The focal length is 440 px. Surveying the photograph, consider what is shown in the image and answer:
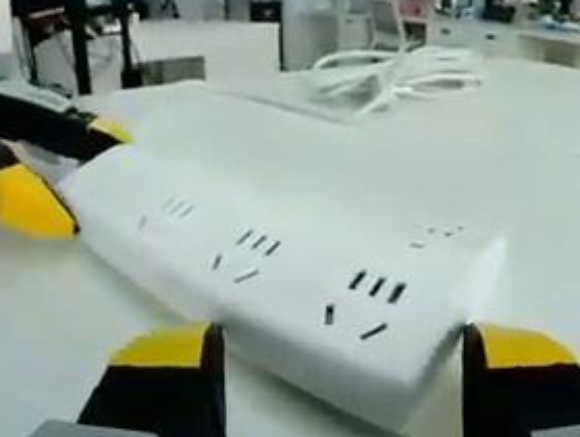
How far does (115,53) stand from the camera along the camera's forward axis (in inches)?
69.41

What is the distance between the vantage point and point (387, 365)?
10.9 cm

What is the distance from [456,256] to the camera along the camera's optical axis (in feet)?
0.44

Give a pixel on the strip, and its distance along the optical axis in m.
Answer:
(285, 265), 0.147 m

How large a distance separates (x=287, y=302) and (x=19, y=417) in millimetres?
100

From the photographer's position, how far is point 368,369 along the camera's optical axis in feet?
0.36

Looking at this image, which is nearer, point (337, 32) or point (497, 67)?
point (497, 67)

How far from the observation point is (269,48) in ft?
7.21

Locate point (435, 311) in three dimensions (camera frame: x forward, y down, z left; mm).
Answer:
(119, 27, -40)

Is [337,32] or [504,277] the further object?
[337,32]

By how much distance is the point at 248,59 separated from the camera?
7.089 ft

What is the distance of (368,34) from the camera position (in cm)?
343.6

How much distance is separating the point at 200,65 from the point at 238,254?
6.792 ft

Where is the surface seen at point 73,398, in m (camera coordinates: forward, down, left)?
(0.127, 0.063, 0.073)

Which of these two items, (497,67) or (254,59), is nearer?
(497,67)

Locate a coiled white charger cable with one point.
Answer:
(400, 73)

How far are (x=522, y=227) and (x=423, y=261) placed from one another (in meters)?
0.12

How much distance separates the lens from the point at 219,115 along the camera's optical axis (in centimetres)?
44.7
